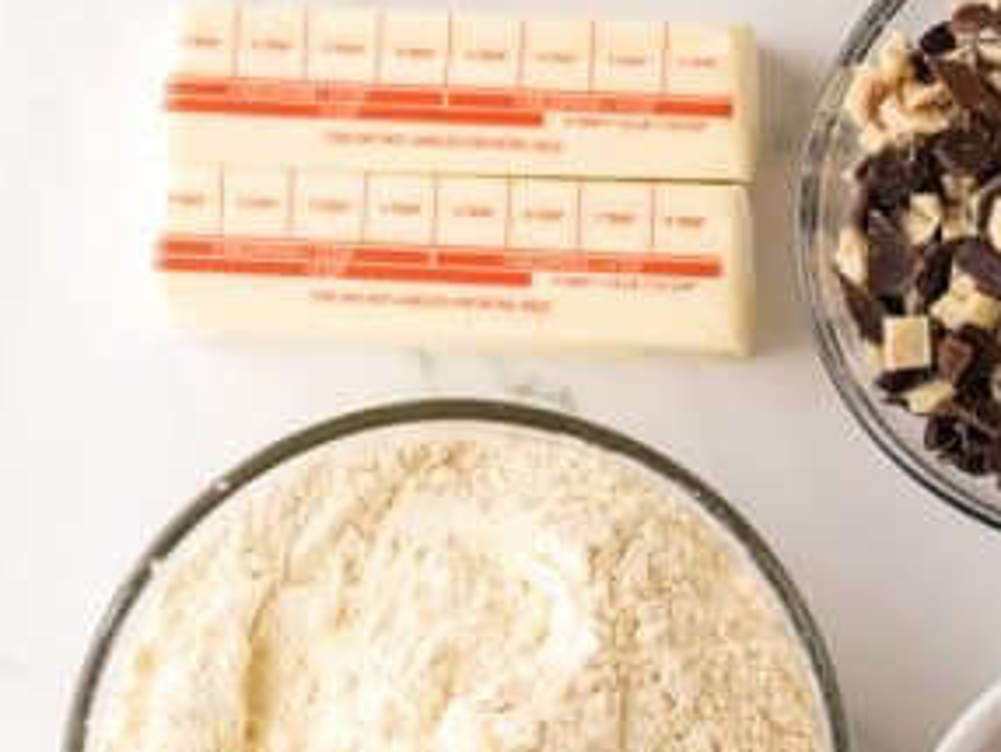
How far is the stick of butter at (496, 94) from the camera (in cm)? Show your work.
Opposite edges: (167, 79), (758, 109)
Real span ~ 12.0 cm
Span in the image = sqrt((758 - 167)**2 + (109 - 79)**2) = 592 px
Focal length ~ 3410 px
Depth = focal length * real span / span in the image = 3410 * 12.0 / 592 = 69.1 cm
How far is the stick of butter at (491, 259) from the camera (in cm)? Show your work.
Opposite edges: (153, 251), (755, 274)
Real span ~ 12.2 cm
Span in the image = sqrt((755 - 153)**2 + (274 - 251)**2) = 602 px
Depth = focal length * real span / span in the image = 3410 * 12.2 / 602 = 69.1 cm
